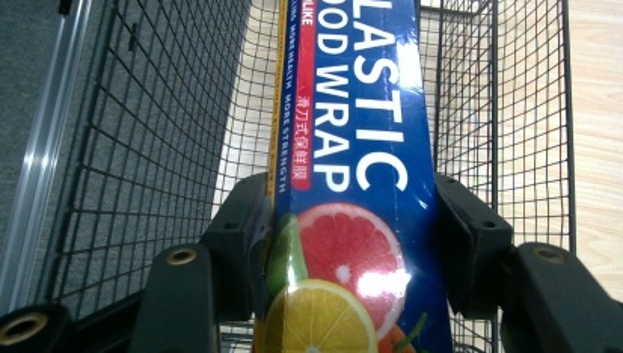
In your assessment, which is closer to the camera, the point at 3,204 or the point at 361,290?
the point at 361,290

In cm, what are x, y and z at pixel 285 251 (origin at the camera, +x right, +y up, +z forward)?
(-0.6, -1.8, 7.8)

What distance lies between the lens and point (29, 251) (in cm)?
84.0

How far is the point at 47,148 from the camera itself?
875 mm

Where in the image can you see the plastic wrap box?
[356, 183]

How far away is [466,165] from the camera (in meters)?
0.336

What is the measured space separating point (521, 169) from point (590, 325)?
1.128 ft

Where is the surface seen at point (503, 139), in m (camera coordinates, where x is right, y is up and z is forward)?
(0.203, 0.039, 0.344)

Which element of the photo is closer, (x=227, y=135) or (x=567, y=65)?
(x=567, y=65)

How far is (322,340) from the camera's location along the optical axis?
0.071m

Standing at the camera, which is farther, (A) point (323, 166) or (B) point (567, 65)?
(B) point (567, 65)

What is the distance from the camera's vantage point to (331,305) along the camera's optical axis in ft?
0.240

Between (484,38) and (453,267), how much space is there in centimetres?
36.4

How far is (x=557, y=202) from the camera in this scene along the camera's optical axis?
0.338 m

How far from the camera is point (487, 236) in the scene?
69 millimetres

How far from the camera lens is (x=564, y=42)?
240 mm

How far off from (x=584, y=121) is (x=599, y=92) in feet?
0.130

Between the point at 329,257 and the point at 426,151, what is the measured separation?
4.1cm
